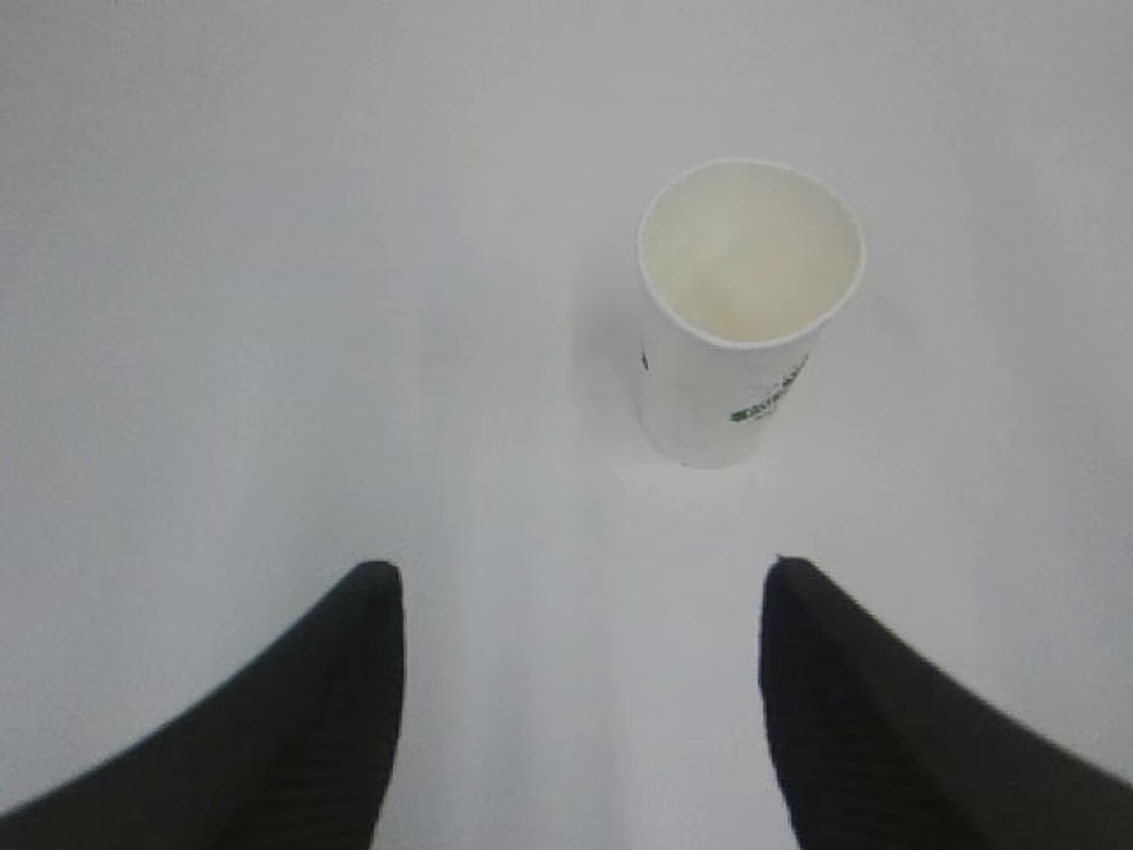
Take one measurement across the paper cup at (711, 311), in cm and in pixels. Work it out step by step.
Physical size ≈ 12.1 cm
Opposite edges: (642, 419), (800, 173)
Size in pixels = √((800 - 642)² + (419 - 173)²) = 292 px
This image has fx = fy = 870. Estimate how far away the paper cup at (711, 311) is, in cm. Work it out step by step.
Distance from the camera = focal length × physical size / size in pixels = 870 × 12.1 / 292 = 36.1 cm
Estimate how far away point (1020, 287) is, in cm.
44.6
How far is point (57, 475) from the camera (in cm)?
38.1
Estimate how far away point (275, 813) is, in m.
0.073
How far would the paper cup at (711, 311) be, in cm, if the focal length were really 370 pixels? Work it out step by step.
Distance from the camera = focal length × physical size / size in pixels = 370 × 12.1 / 292 = 15.3 cm
